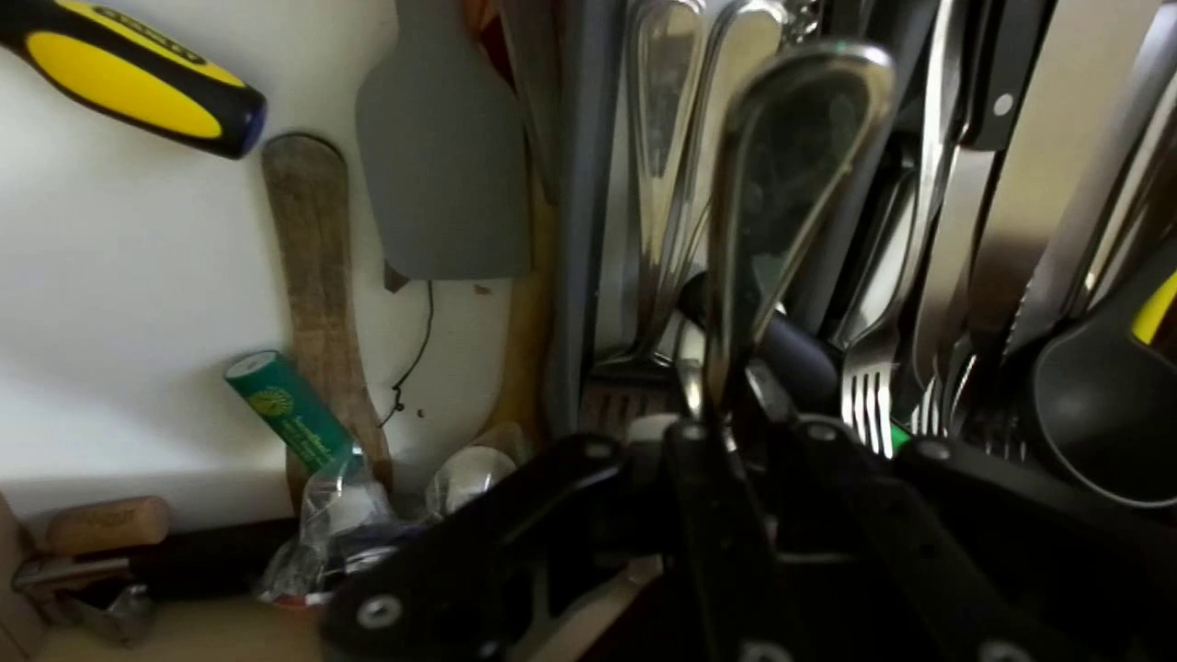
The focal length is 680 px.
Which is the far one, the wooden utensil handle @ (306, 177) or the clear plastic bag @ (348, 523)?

That's the clear plastic bag.

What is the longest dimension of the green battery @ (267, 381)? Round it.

It comes to about 0.06 m.

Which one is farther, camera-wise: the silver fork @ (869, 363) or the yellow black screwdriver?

The silver fork lies farther out.

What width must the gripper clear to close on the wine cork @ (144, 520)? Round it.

Approximately 0.02 m.

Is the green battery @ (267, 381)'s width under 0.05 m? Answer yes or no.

yes

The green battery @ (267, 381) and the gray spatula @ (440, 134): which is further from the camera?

My answer is the green battery.

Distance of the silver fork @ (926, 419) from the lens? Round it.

Looks like 0.33 m.

